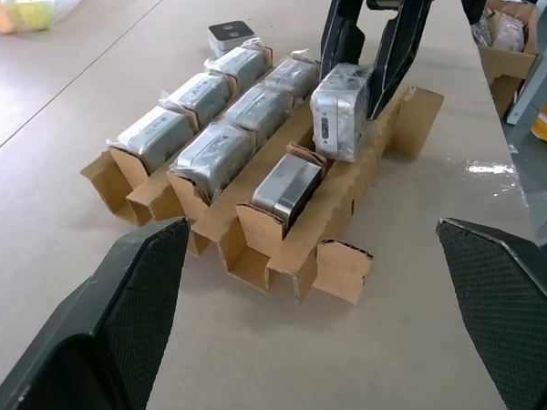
[request] Farther one, the surface at (149, 128) or the surface at (500, 389)?
[reply] The surface at (149, 128) is further away.
[request] The surface at (304, 108) is how far from the camera?
[reply] 245 millimetres.
[request] At what distance from the camera does the surface at (292, 299) appear?
[reply] I'd estimate 181 millimetres.
[request] how far the surface at (292, 299) from the surface at (304, 108)
[reply] About 130 millimetres, straight-line.
[request] How far does the surface at (211, 319) lie from the point of view of this shot?
[reply] Its depth is about 173 millimetres.
